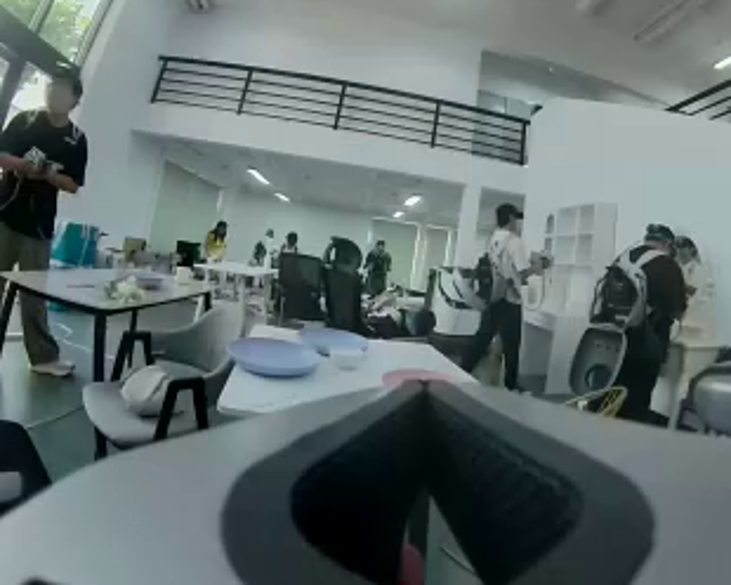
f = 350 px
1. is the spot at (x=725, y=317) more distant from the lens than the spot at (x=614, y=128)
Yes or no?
No
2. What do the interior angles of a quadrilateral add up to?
360 degrees
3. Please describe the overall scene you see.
I see a bright, white-walled indoor space with tables, chairs and an upper level behind a black railing. Several people are standing around the room, some of them wearing backpacks. Parts of a gripper fill the bottom of the view, in front of a white table with dishes on it.
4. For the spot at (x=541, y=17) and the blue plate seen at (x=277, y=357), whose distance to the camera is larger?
The spot at (x=541, y=17)
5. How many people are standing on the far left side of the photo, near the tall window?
There is one person standing there.
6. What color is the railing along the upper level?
Black
